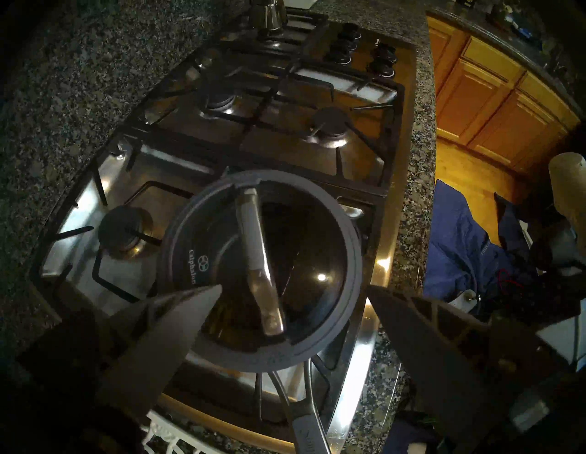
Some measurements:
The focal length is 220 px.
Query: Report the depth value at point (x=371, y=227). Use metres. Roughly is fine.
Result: 0.28
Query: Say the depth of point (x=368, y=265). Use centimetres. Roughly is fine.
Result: 26
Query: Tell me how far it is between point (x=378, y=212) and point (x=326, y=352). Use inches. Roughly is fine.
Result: 7
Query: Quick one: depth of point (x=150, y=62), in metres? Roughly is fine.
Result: 0.41
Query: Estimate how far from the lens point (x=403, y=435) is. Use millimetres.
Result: 778
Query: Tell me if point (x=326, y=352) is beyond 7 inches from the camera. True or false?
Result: true
